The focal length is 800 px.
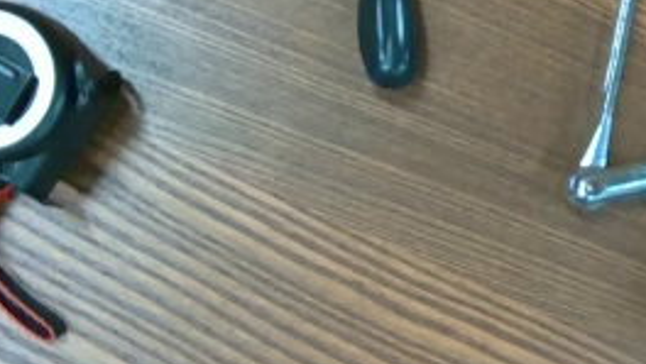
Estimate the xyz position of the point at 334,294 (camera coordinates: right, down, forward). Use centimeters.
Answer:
(0.5, 4.3, 30.0)

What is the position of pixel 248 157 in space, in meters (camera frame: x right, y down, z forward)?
(-0.026, -0.009, 0.304)

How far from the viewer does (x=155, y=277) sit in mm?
300

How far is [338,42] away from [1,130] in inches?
4.75

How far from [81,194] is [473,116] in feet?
0.486

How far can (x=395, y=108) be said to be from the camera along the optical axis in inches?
12.06

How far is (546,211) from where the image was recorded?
0.303 metres

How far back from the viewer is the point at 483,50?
30.9cm

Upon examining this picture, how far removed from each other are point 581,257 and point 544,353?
4.0 cm

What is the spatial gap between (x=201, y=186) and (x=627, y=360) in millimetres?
178

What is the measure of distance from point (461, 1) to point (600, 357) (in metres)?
0.151

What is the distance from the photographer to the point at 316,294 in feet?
0.983

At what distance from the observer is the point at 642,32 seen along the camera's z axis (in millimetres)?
310

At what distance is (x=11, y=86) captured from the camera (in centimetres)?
26.6

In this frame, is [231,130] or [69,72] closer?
[69,72]

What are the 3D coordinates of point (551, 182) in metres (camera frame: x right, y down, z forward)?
(0.090, 0.000, 0.304)

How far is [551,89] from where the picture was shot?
12.11 inches

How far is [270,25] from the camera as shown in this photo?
309 millimetres

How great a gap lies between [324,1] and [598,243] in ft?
0.465

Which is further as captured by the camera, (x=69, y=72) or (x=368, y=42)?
(x=368, y=42)
